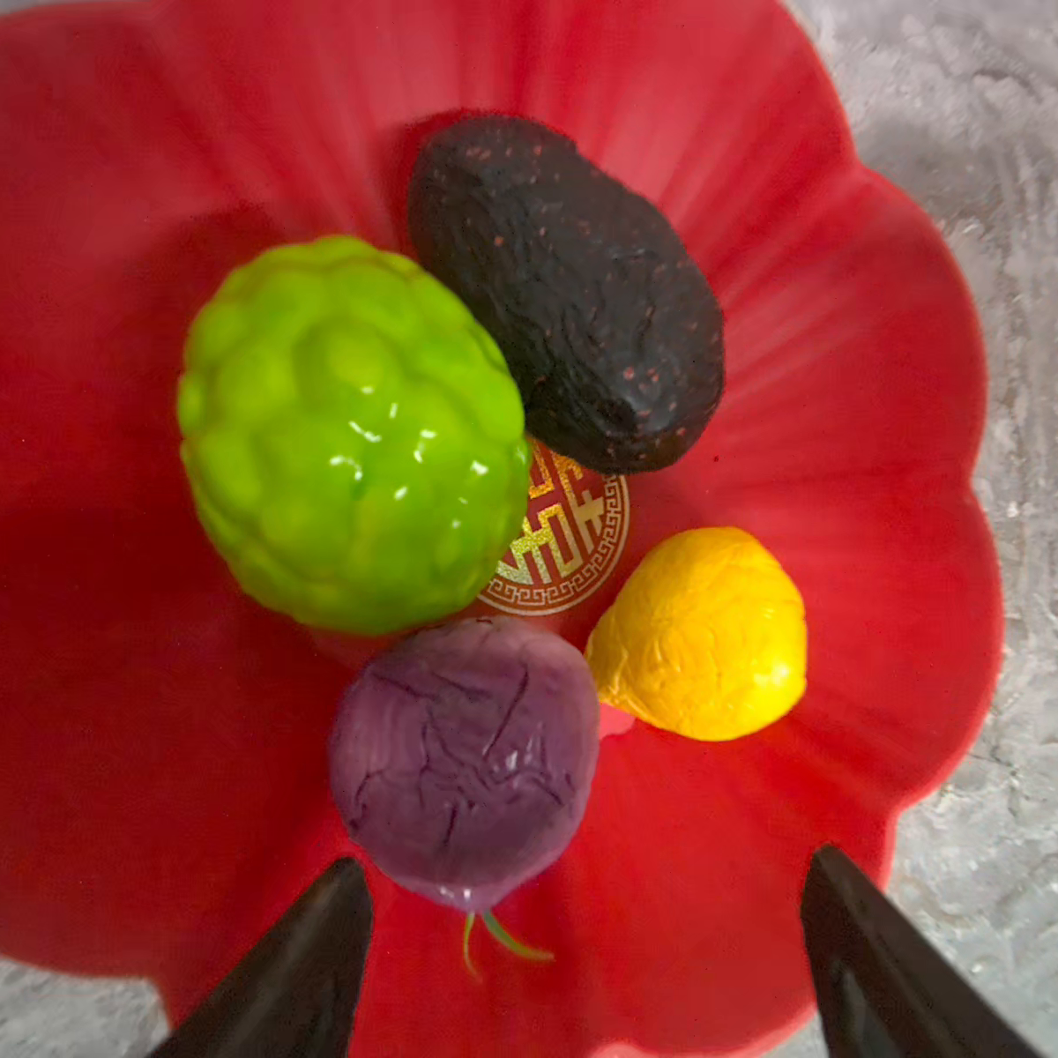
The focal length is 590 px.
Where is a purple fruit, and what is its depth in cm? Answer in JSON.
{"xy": [466, 760], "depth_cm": 11.2}
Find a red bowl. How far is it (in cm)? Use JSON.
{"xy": [31, 367], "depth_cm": 10.9}
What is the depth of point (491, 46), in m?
0.149
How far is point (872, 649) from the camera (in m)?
0.175
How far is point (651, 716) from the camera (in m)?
0.152
